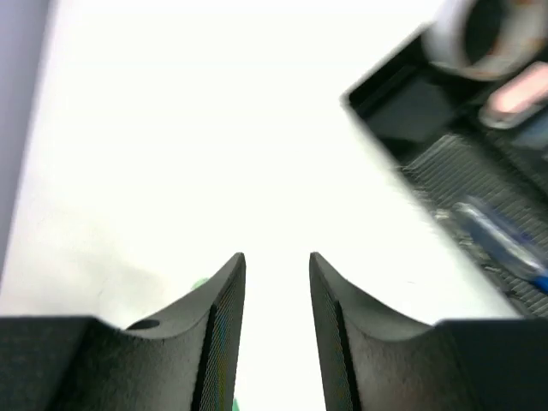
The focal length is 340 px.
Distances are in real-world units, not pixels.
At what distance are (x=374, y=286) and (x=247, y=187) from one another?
0.632ft

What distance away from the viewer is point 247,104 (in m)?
0.439

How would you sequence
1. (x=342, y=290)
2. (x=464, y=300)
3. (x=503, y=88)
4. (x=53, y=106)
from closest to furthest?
(x=342, y=290) → (x=503, y=88) → (x=464, y=300) → (x=53, y=106)

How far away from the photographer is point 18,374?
1.21 inches

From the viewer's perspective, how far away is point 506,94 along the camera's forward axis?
290 mm

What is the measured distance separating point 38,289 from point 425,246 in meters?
0.624

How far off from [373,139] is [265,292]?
0.216 meters

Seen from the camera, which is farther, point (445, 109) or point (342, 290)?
point (445, 109)

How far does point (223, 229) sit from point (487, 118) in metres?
0.314

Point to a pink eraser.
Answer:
[518, 94]

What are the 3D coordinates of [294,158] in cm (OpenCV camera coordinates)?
(1.7, -6.3, 40.7)

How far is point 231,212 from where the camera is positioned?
43.6 cm

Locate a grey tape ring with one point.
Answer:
[479, 34]

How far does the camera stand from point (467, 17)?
0.287m

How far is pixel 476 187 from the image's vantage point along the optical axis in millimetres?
322

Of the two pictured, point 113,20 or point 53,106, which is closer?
point 113,20

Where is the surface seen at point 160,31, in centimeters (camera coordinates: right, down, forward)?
(-18.5, -27.6, 51.2)

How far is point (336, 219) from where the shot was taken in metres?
0.381

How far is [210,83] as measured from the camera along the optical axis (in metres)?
0.466
